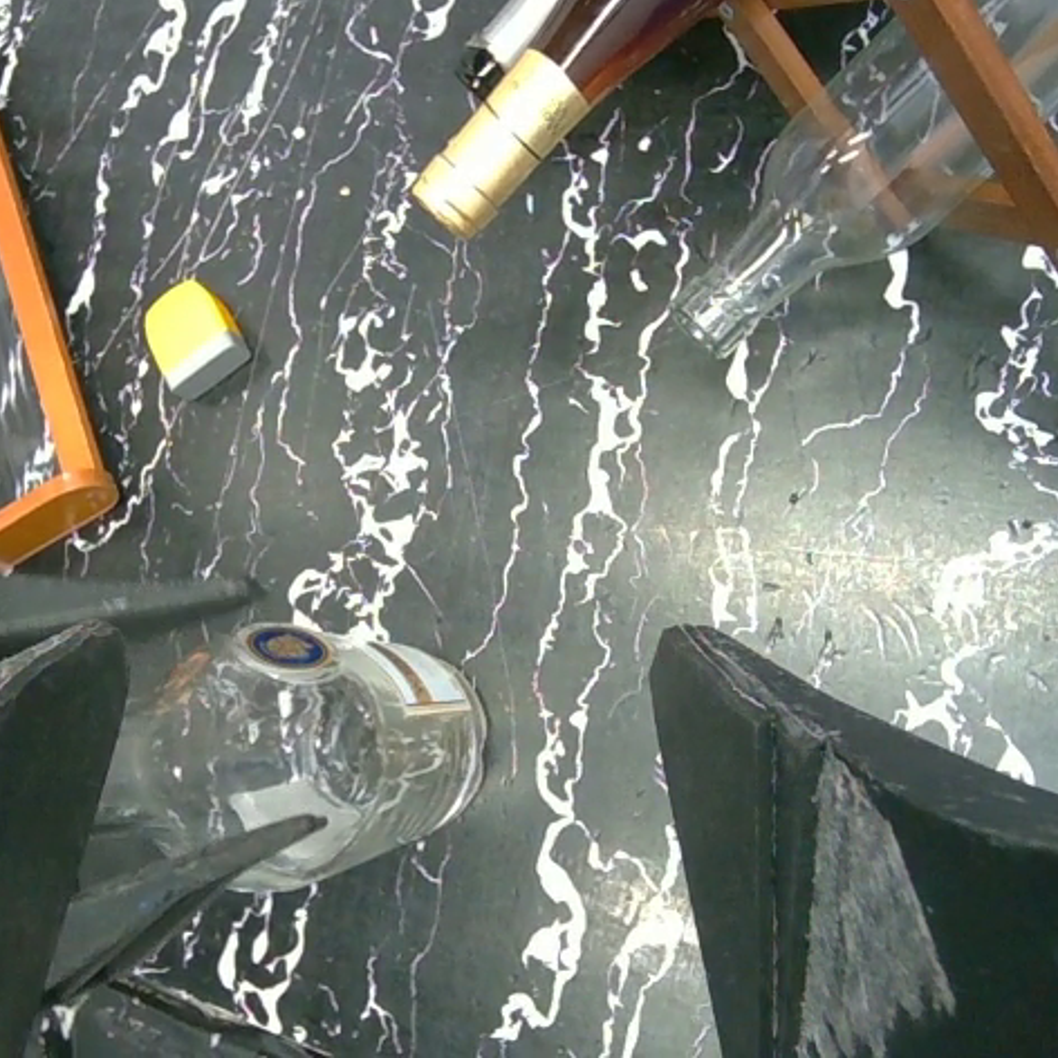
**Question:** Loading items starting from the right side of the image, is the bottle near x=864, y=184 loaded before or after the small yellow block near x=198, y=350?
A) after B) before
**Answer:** B

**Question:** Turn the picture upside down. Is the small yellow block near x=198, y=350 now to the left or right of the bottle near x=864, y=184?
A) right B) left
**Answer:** A

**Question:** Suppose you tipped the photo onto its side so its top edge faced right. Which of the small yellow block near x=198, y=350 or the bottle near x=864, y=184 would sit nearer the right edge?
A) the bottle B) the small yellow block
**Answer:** A

